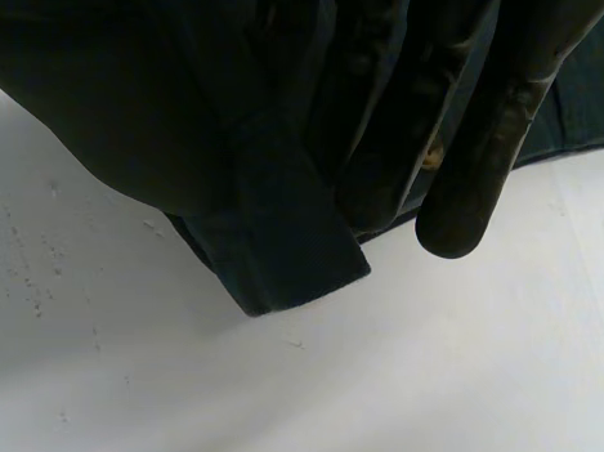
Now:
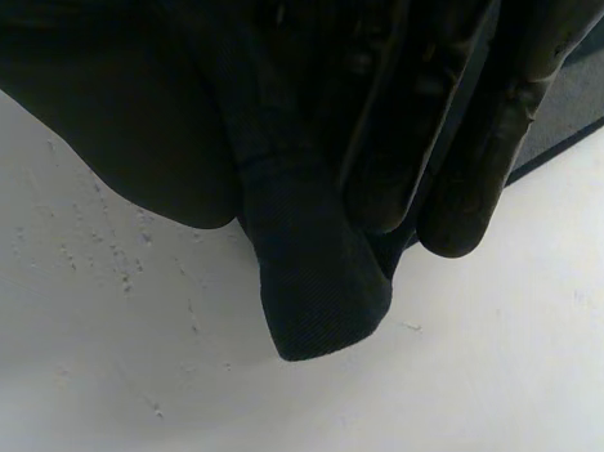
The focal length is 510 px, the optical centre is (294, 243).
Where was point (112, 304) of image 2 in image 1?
[25, 328]
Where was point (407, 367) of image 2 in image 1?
[288, 377]
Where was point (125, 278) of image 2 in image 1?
[37, 306]
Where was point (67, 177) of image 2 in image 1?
out of view
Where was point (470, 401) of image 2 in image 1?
[345, 405]
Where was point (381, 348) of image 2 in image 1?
[265, 361]
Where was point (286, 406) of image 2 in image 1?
[178, 411]
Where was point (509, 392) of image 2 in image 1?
[381, 397]
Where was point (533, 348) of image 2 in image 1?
[405, 360]
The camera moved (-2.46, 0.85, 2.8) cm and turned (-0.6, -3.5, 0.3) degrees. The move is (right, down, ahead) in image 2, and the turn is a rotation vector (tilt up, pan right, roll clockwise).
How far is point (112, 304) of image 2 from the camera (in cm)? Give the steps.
Match in image 1: (25, 328)
Lens distortion: small
With the camera's turn undone = (25, 328) rotated by (0.6, 3.5, -0.3) degrees = (64, 321)
Parallax in x = 64 - 112 = -48 px
Pixels from centre = 64 - 294 = -230 px
Depth = (focal length × move right - pixels from centre × move ahead) / parallax = (510 × (-2.46) - (-230) × 2.8) / (-48) = (-1254.6 - (-644)) / (-48) = -610.6 / (-48) = 12.7 cm
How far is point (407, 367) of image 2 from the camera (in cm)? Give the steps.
Match in image 1: (288, 377)
Lens distortion: small
With the camera's turn undone = (288, 377) rotated by (0.6, 3.5, -0.3) degrees = (320, 371)
Parallax in x = 320 - 407 = -87 px
Pixels from centre = 320 - 294 = 26 px
Depth = (focal length × move right - pixels from centre × move ahead) / parallax = (510 × (-2.46) - 26 × 2.8) / (-87) = (-1254.6 - 72.8) / (-87) = -1327.4 / (-87) = 15.3 cm
